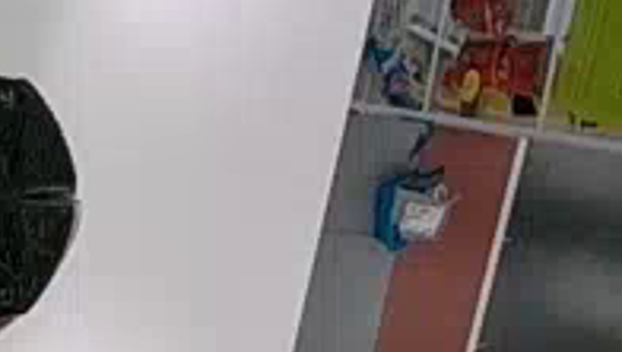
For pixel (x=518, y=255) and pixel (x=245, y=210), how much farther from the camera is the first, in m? 2.81 m
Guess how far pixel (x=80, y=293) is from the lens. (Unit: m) 0.45 m
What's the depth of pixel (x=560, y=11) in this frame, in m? 1.71 m
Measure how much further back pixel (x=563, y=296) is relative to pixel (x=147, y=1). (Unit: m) 3.59 m
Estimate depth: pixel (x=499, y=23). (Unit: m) 1.58 m
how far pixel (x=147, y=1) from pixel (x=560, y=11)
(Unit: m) 1.48 m
